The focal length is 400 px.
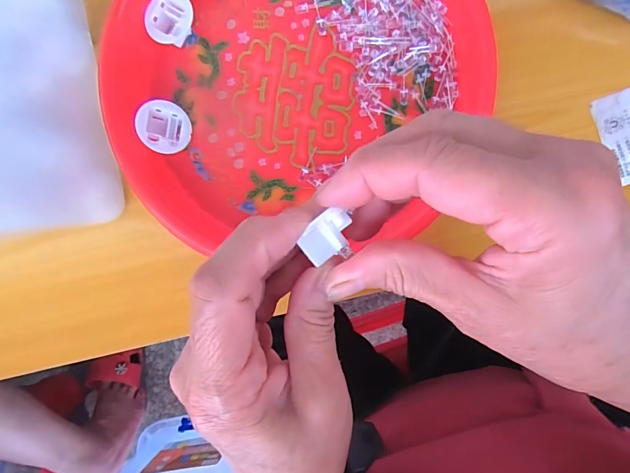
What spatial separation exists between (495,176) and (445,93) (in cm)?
17.8

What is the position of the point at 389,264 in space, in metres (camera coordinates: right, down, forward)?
(0.027, 0.010, 0.140)

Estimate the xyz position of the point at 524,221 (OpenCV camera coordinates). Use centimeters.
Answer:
(5.7, -0.4, 10.5)

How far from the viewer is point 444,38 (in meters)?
0.27

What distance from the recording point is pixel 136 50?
280 millimetres

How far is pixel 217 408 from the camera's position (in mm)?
137

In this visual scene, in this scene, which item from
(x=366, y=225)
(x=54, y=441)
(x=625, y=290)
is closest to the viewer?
(x=625, y=290)

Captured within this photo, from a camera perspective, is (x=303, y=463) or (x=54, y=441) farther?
(x=54, y=441)

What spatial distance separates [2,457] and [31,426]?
0.153 feet

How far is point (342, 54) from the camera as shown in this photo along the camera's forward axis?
0.903ft

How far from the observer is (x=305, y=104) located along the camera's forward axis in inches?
10.98

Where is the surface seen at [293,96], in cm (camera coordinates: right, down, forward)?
(-1.3, -9.4, 28.0)

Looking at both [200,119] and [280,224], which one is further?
[200,119]

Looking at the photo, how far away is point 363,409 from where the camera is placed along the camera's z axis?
0.33 metres

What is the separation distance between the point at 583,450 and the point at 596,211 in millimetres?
192

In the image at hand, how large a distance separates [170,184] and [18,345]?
168mm

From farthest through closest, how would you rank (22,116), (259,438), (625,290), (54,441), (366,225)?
(54,441)
(22,116)
(366,225)
(259,438)
(625,290)

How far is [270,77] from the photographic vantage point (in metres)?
0.28

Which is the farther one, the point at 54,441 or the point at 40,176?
the point at 54,441

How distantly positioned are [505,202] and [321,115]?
191 millimetres

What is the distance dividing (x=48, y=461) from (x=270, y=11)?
701 mm

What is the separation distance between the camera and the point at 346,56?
0.901 feet

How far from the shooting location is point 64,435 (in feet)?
2.08
